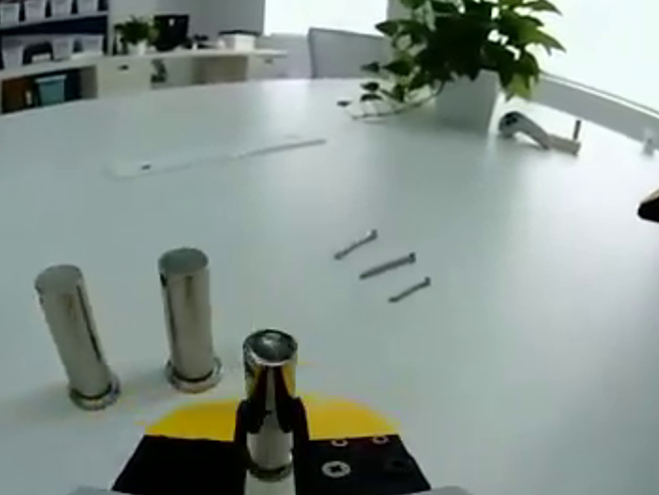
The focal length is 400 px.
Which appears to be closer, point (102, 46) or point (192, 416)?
point (192, 416)

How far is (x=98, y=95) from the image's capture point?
220.3 centimetres

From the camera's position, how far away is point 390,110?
0.831m

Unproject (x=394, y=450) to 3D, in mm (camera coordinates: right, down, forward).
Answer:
(16, 44, 79)

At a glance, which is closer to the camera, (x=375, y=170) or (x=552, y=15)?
(x=375, y=170)

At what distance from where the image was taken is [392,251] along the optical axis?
29.6 cm

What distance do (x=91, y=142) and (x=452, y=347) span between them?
516 mm

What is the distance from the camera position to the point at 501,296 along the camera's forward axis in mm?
258

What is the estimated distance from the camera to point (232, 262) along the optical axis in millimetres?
259

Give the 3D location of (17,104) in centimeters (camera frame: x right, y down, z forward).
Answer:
(-344.6, -160.3, 325.8)

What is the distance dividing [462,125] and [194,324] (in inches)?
30.68

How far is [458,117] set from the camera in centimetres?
80.8

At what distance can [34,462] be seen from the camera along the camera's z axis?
110 mm

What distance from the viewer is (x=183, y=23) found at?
10.121ft

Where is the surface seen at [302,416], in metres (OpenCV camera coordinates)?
(-0.006, 0.043, 0.095)

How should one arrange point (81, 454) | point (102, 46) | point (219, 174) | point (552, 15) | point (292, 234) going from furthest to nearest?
1. point (102, 46)
2. point (552, 15)
3. point (219, 174)
4. point (292, 234)
5. point (81, 454)

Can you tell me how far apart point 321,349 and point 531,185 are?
42.3 cm

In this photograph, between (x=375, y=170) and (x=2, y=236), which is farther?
(x=375, y=170)

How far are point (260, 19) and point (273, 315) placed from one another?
15.348 feet

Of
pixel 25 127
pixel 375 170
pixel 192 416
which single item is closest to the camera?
pixel 192 416

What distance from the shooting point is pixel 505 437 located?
0.159m

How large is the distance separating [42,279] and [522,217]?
1.355 ft

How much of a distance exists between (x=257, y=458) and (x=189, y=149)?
1.384 feet
